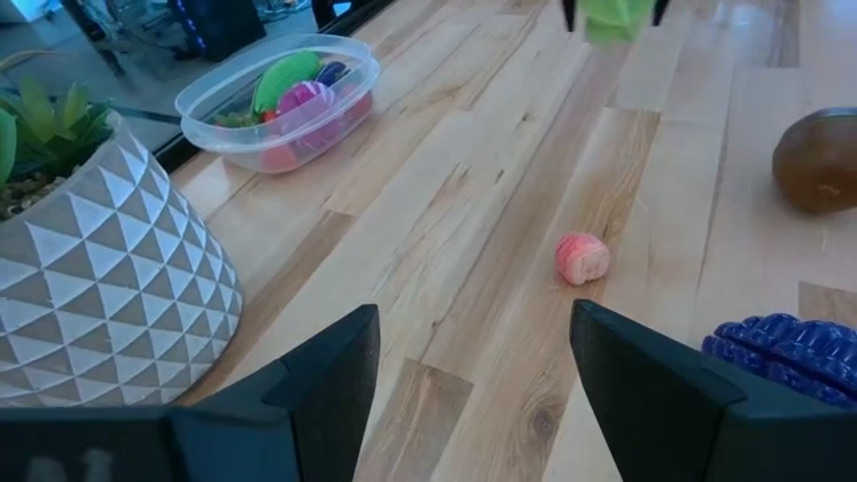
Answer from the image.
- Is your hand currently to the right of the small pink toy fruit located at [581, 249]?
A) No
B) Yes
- A) No
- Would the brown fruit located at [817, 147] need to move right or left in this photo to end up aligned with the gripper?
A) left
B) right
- A) left
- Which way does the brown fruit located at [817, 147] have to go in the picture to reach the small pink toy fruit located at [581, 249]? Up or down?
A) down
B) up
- A) down
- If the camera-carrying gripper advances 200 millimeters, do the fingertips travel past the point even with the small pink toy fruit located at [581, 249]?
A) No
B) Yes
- B) Yes
